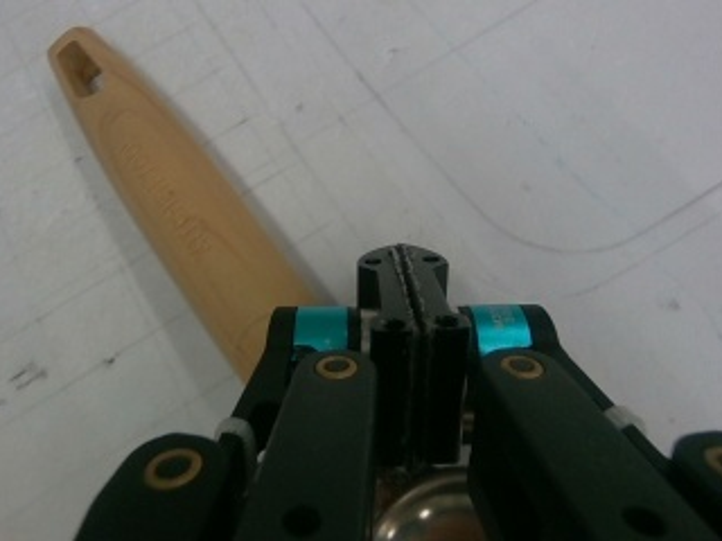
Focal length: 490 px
Question: Identify the one closer to the camera: point (21, 253) or point (664, 355).
Answer: point (664, 355)

Question: which is nearer, point (235, 323) or point (499, 113)
Answer: point (235, 323)

Question: For this image, determine the depth of the wooden handle seen at (168, 208). (in inches)
Answer: 4.4 in

Question: Depth to point (650, 179), please. (in inches)
Answer: 4.6 in

Question: distance camera point (596, 210)
(in inches)
Answer: 4.5 in

